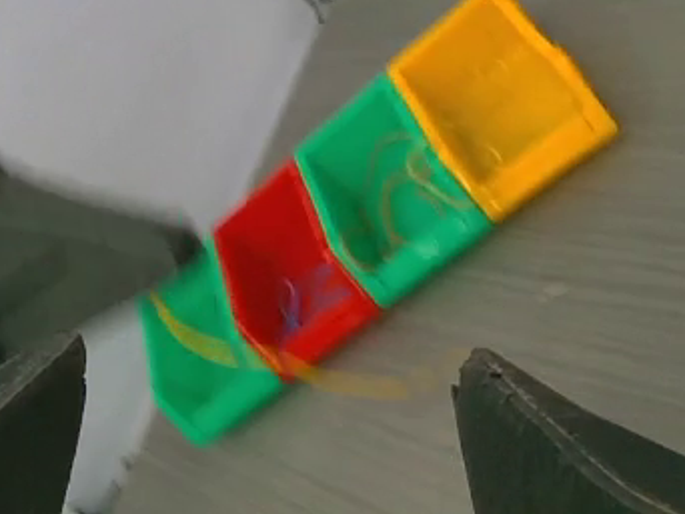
To bring the yellow bin at <499, 99> to the red plastic bin at <299, 305>, is the motion to the right or to the left in the image?
[a] left
[b] right
a
At a 20cm opening, is the yellow bin at <499, 99> narrow enough for the gripper fingers?
[a] No
[b] Yes
b
in the photo, does the yellow bin at <499, 99> have to go down or up to get to the red plastic bin at <299, 305>?
[a] up
[b] down
b
